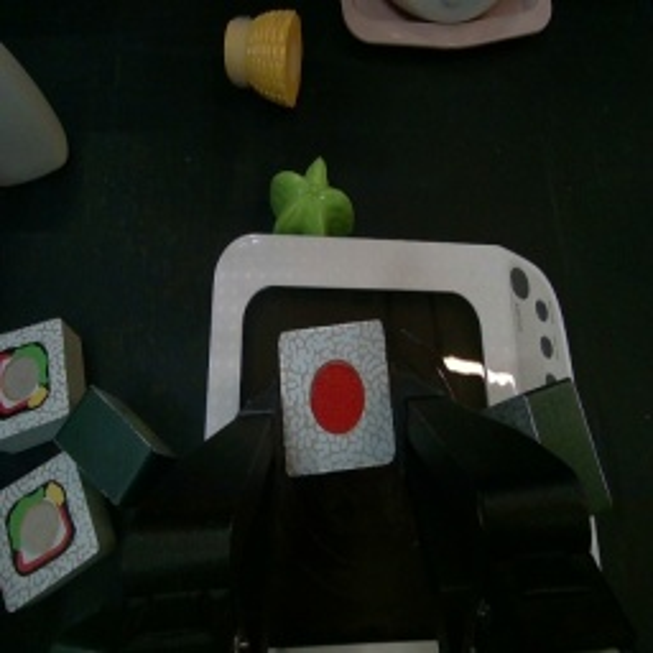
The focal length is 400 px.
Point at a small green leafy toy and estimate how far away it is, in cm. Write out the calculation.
Pixel: (312, 197)
Edges: (271, 196), (345, 196)
Size in the image = 345 - 271 = 74 px
Actual size ≈ 4.0 cm
Depth = focal length * actual size / size in the image = 400 * 4.0 / 74 = 21.6 cm
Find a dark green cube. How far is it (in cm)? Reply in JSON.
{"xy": [105, 442], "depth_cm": 16.4}
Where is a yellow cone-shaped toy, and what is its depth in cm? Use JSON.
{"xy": [266, 49], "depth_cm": 22.2}
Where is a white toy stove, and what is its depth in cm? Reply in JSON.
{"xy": [258, 269], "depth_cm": 18.8}
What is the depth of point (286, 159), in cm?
24.3
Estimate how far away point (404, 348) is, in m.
0.19
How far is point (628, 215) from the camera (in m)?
0.25
